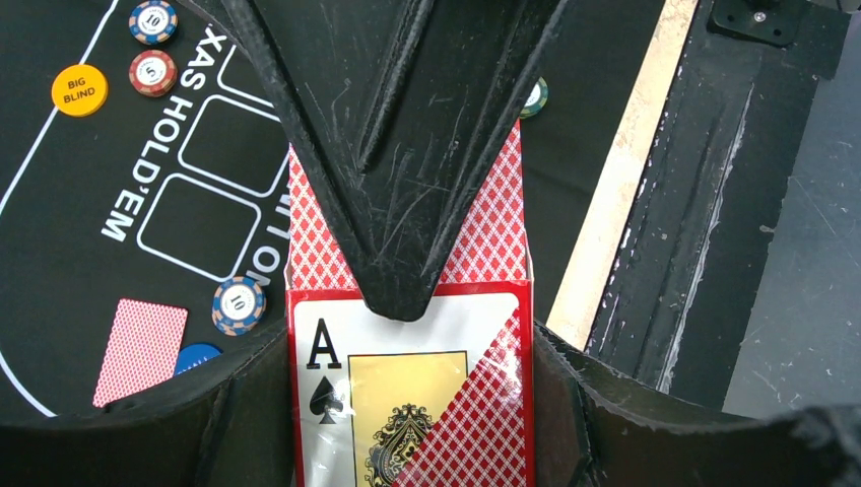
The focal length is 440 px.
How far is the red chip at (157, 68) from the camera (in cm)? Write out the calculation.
Actual size ≈ 4.1 cm
Endpoints: (136, 90), (169, 57)
Size in the image = √((169 - 136)² + (90 - 57)²) = 47 px
Distance = focal length × actual size / size in the image = 440 × 4.1 / 47 = 38.4 cm
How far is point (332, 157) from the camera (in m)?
0.082
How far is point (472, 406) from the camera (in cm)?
11.0
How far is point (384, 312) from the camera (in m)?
0.095
